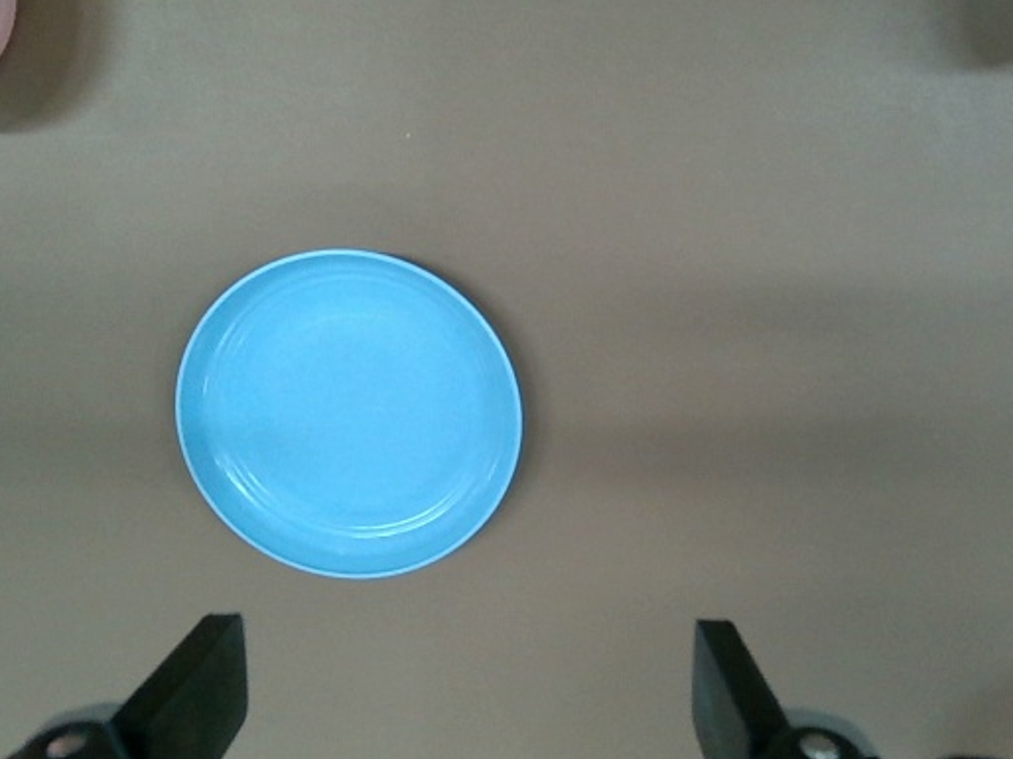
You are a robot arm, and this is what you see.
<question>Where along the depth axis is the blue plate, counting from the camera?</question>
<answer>The depth is 45.9 centimetres.</answer>
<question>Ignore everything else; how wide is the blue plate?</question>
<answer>20.3 centimetres</answer>
